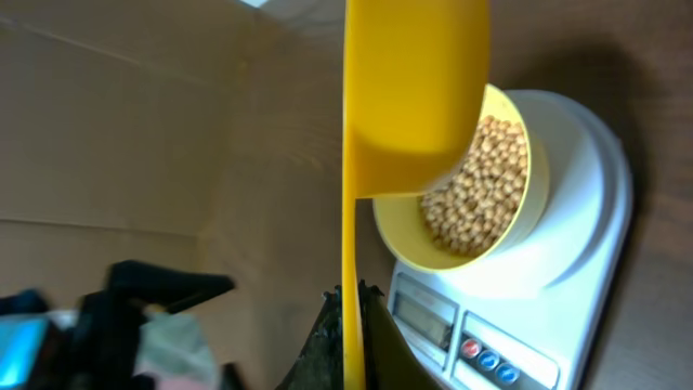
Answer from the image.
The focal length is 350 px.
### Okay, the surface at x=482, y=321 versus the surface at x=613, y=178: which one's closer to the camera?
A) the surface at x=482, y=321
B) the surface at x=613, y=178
B

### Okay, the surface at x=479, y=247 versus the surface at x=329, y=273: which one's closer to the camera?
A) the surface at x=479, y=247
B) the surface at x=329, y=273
A

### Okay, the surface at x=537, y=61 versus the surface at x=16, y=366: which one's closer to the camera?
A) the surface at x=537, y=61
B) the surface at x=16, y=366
B

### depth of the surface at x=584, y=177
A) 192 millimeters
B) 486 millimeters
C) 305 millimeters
A

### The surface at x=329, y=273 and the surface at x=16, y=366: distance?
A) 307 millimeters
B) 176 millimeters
A

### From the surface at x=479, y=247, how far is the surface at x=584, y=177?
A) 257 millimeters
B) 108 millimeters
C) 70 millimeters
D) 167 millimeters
C

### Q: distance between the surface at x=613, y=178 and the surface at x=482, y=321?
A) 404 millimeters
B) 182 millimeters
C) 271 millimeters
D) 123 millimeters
D

